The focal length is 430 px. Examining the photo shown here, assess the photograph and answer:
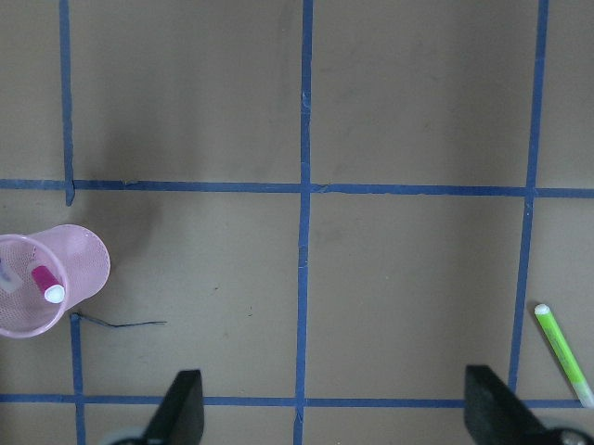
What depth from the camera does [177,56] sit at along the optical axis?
1.426 feet

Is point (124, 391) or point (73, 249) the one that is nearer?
point (73, 249)

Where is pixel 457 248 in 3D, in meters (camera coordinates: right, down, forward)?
(0.170, 0.028, 0.464)

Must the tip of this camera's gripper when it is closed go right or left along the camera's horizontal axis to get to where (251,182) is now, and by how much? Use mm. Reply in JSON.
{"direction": "left", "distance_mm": 61}

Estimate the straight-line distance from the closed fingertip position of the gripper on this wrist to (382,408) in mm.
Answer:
370

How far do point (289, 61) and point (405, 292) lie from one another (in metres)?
0.272

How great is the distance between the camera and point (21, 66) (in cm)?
43.4

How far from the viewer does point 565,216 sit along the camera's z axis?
1.510 feet

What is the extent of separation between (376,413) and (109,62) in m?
0.473

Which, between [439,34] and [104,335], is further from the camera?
[104,335]

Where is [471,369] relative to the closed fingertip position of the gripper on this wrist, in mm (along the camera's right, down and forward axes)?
(45, -9, -18)

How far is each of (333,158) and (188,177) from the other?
152 millimetres

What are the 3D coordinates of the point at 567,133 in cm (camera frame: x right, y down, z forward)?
(28.0, -9.3, 44.9)

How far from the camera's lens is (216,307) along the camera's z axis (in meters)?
0.470

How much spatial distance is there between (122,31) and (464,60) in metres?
0.345

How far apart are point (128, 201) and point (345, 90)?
0.832ft

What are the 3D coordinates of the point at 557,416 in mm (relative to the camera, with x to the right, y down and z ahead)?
(296, 223, 491)

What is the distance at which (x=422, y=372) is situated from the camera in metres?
0.481

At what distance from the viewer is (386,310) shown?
47.2cm

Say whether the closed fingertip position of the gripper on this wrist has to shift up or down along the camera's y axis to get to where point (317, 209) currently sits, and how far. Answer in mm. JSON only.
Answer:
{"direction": "up", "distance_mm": 71}

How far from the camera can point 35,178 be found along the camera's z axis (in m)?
0.449

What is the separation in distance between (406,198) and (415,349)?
0.549ft

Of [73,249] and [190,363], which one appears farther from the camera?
[190,363]

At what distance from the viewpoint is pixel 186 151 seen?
44.7 centimetres

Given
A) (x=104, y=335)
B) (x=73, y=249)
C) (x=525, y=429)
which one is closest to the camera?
(x=525, y=429)

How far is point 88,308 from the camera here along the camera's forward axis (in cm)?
46.8

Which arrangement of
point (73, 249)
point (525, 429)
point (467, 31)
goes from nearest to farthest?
point (525, 429) < point (73, 249) < point (467, 31)
